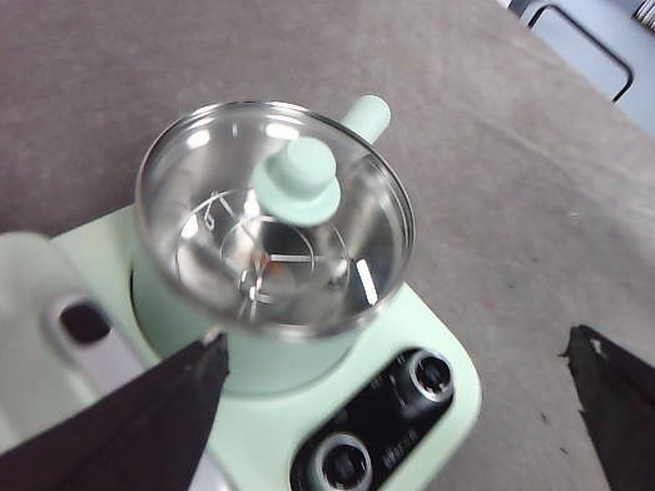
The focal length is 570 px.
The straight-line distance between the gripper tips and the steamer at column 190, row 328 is 7.9 in.
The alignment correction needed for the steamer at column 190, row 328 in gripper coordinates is 4.2 in left and 3.4 in down.
